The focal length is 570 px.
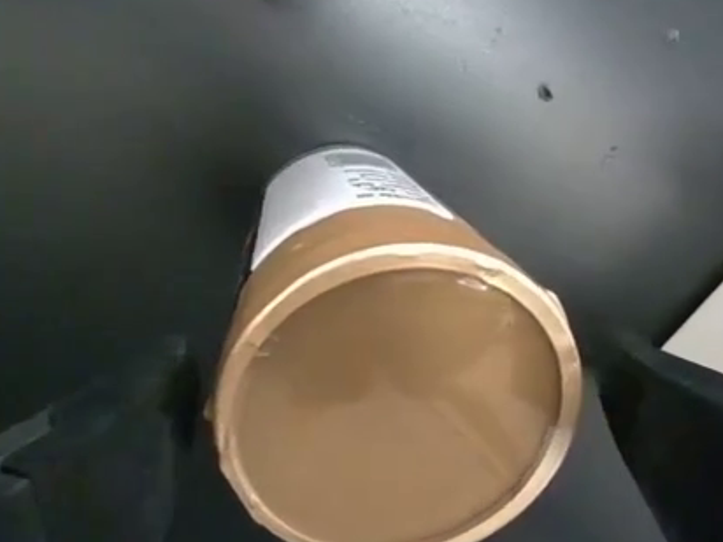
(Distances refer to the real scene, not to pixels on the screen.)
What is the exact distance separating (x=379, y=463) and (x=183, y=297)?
4.77 inches

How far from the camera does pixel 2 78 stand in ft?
0.54

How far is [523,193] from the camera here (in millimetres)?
202

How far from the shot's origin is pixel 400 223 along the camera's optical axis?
100 millimetres

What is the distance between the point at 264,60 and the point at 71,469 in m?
0.14

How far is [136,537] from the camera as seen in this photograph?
0.259 ft

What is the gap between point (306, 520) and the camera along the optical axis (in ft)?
0.32

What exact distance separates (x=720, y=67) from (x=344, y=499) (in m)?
0.19

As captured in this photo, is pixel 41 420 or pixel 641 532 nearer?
pixel 41 420

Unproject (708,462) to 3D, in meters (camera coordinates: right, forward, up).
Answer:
(0.047, 0.079, -0.026)

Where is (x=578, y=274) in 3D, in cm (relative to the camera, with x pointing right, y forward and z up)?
(8.2, 21.7, -0.1)

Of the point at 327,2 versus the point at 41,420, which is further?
the point at 327,2

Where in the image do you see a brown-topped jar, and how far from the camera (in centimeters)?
(395, 406), 9.9 centimeters

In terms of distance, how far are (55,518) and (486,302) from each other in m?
0.07

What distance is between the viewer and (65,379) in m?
0.20

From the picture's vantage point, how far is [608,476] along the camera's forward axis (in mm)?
261

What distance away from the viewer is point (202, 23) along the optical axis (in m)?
0.17
